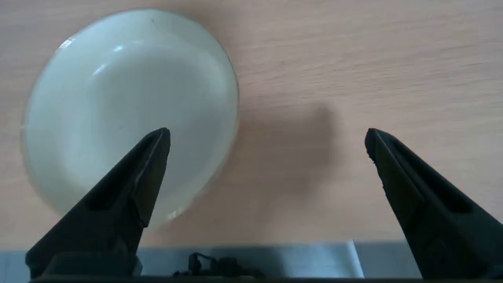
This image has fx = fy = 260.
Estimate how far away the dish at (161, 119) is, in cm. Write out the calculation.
Real span ≈ 14.1 cm
Edges: (30, 99), (236, 131)
Span in the image = √((236 − 30)² + (131 − 99)²) = 208 px
Depth = focal length × real span ÷ span in the image = 260 × 14.1 ÷ 208 = 17.6 cm
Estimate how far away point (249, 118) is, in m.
0.17
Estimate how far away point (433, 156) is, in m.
0.15
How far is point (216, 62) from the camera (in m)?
0.18
